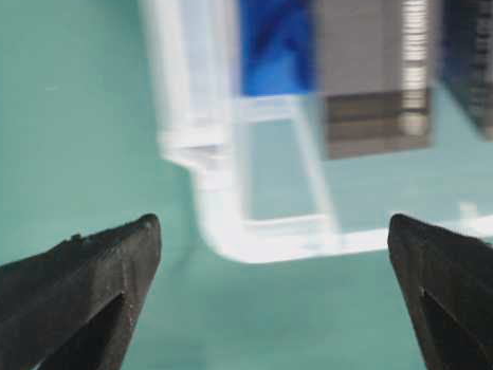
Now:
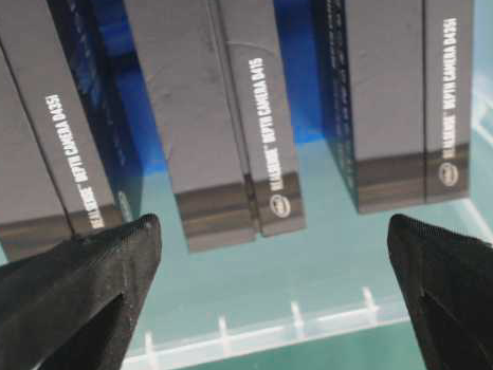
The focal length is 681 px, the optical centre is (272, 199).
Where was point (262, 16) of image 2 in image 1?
out of view
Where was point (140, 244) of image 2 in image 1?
on the gripper
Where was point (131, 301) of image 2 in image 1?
on the gripper
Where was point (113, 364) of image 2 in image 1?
on the gripper
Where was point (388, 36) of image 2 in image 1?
out of view
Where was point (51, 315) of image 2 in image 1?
on the gripper
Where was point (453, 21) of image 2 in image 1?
out of view
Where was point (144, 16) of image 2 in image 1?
out of view
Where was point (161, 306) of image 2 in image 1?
[462, 184]
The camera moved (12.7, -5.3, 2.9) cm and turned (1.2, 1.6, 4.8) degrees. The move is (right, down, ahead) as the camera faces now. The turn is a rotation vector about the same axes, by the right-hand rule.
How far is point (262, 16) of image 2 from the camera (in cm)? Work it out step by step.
Match in image 1: out of view, so can't triangulate
Depth by eye ~ 26.0 cm
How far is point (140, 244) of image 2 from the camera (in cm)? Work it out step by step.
Match in image 1: it moves with the camera, so can't triangulate
Depth by eye ~ 15.4 cm
